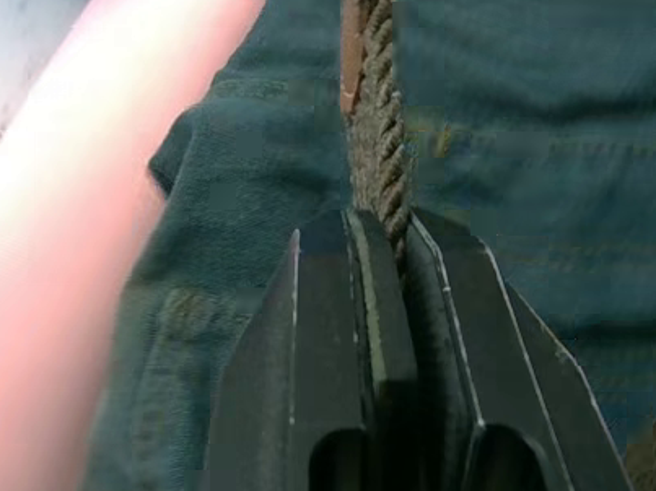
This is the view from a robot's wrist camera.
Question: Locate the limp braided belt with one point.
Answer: (380, 129)

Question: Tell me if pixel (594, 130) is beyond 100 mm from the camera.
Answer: Yep

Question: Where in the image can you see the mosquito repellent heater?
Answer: I'd need a view that shows the mosquito repellent heater, and this one doesn't.

